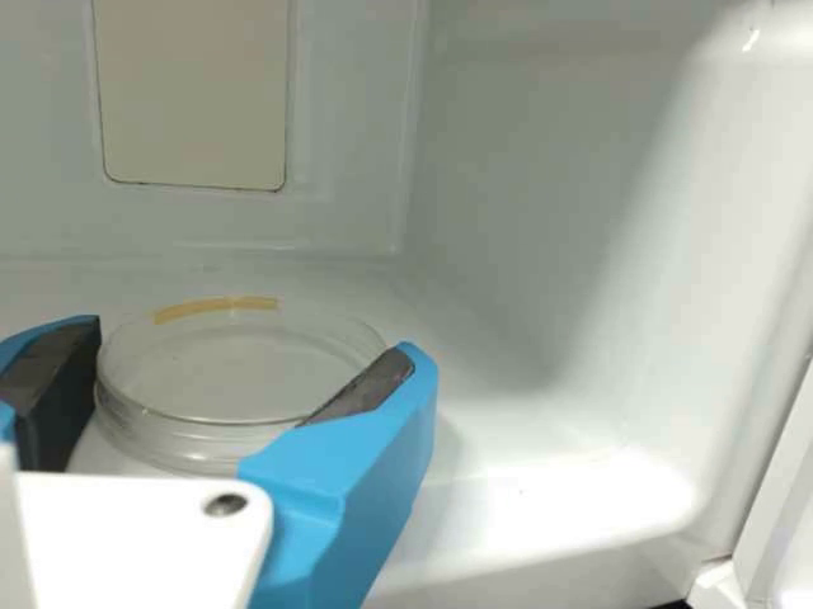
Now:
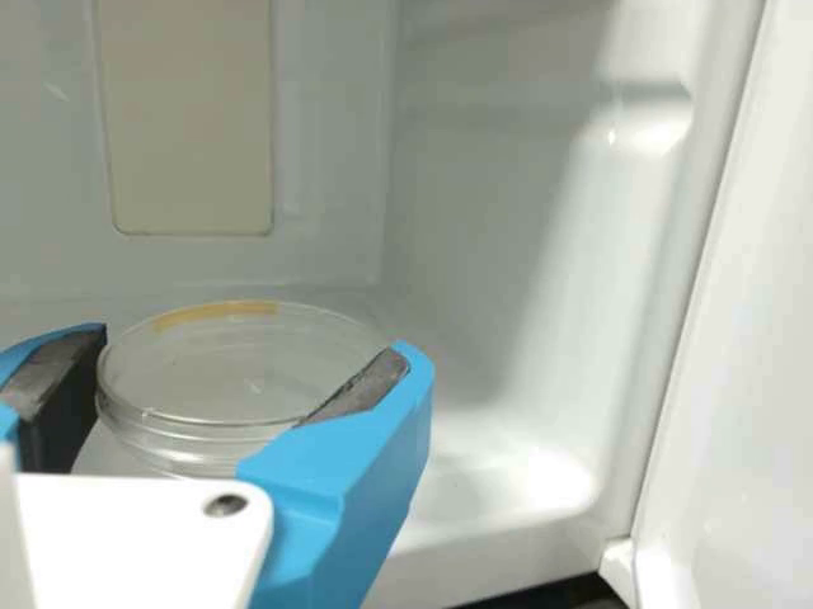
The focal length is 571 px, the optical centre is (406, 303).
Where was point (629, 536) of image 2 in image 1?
[730, 557]
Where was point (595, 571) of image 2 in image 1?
[681, 600]
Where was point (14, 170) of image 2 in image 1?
out of view
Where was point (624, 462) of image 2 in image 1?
[731, 471]
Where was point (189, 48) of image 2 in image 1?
out of view
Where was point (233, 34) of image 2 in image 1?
out of view
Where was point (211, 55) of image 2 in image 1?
out of view
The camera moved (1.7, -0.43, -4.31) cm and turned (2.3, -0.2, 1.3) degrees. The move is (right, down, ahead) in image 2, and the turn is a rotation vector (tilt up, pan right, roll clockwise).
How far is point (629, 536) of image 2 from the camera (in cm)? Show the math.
Same point in image 1: (730, 557)
Lens distortion: small
Without the rotation = (730, 557) rotated by (-2.3, 0.2, -1.3) degrees = (745, 578)
Parallax in x = 745 − 629 = 116 px
Pixels from centre = 745 − 406 = 339 px
Depth = (focal length × move right − pixels from centre × move ahead) / parallax = (571 × 1.7 − 339 × (-4.31)) / 116 = (970.7 − (-1461.09)) / 116 = 2431.79 / 116 = 21.0 cm
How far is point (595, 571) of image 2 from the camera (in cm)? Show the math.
Same point in image 1: (681, 600)
Lens distortion: small
Without the rotation = (681, 600) rotated by (-2.3, 0.2, -1.3) degrees = (697, 624)
Parallax in x = 697 − 595 = 102 px
Pixels from centre = 697 − 406 = 291 px
Depth = (focal length × move right − pixels from centre × move ahead) / parallax = (571 × 1.7 − 291 × (-4.31)) / 102 = (970.7 − (-1254.21)) / 102 = 2224.91 / 102 = 21.8 cm
